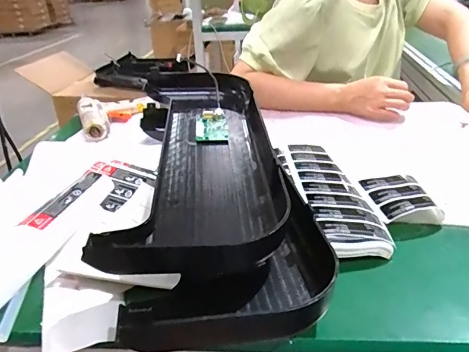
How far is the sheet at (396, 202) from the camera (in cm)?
51.7
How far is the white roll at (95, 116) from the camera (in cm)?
82.8
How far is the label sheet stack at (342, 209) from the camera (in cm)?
52.9
